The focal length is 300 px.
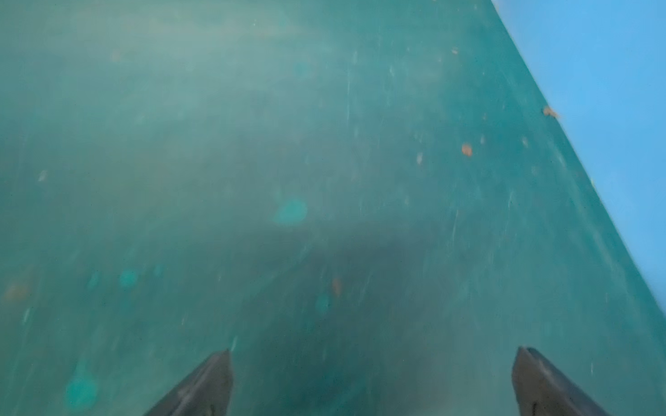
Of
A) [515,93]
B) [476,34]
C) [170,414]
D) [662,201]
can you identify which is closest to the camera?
[170,414]

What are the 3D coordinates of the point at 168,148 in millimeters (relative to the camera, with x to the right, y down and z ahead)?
(-101, -35, 202)

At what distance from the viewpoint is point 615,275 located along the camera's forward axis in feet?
0.64

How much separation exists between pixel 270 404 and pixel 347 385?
37mm

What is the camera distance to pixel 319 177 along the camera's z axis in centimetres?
20.6

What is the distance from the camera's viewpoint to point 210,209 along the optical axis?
0.19 meters

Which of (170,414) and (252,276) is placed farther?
(252,276)

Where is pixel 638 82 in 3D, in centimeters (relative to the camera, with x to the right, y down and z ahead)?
(23.0, -8.8, 20.3)

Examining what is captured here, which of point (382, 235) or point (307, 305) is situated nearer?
point (307, 305)

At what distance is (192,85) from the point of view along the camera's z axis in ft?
0.74

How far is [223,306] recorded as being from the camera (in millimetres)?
167

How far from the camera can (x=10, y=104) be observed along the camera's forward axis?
0.668 feet

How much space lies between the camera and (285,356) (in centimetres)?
16.0

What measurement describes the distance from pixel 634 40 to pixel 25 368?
409 mm

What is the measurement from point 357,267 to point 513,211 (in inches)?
4.94

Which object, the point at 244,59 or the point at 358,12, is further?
the point at 358,12

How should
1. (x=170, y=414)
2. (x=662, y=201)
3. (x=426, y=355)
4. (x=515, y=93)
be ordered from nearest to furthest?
1. (x=170, y=414)
2. (x=426, y=355)
3. (x=662, y=201)
4. (x=515, y=93)

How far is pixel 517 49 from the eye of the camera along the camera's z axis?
30.0 cm

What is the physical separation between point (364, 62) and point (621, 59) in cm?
20.4

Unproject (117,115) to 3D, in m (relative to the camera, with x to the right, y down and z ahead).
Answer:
(-0.135, -0.055, 0.208)

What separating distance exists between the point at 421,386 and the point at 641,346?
0.15m

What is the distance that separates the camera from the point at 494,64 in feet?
0.93

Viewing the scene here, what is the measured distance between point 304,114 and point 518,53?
9.49 inches
